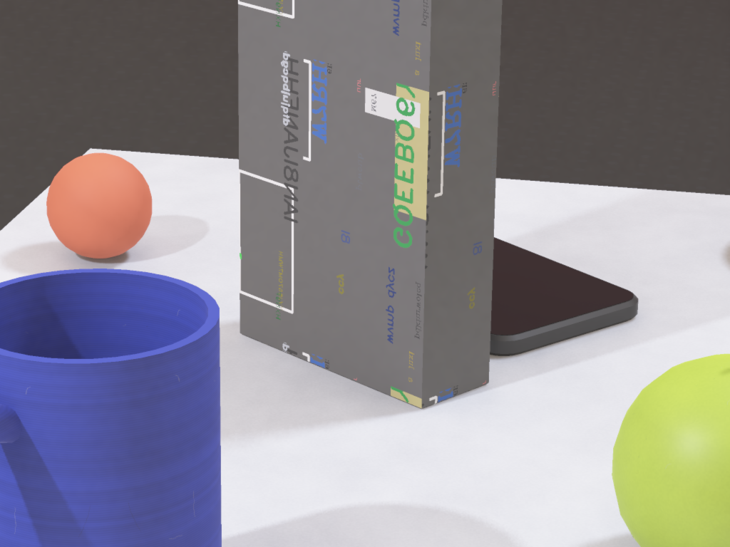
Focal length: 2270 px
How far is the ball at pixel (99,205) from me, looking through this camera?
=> 90.0cm
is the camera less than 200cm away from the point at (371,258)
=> yes
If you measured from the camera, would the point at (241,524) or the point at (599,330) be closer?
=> the point at (241,524)
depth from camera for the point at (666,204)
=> 100.1cm
